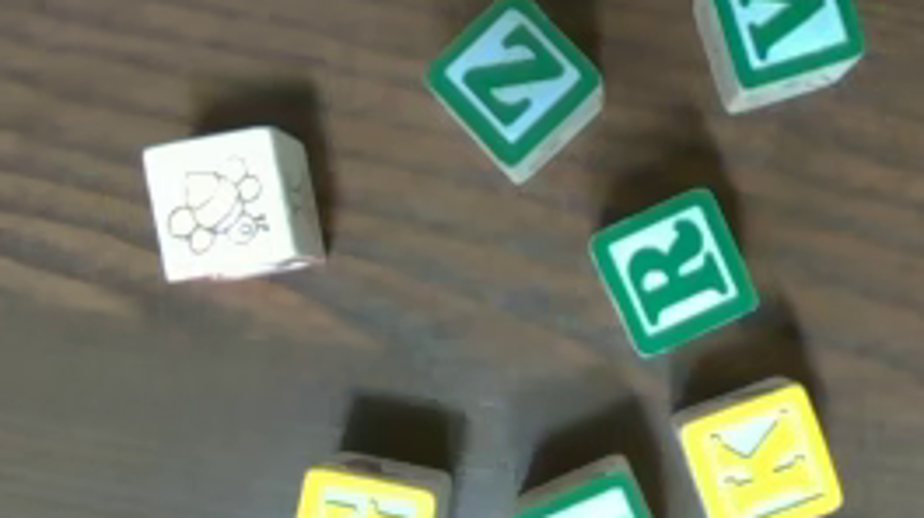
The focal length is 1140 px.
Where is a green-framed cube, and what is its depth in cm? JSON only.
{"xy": [516, 85], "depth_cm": 25.2}
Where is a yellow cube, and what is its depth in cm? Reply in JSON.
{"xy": [750, 435], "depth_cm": 25.6}
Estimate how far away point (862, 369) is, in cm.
28.6
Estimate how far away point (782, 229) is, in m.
0.284
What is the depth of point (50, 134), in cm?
28.2
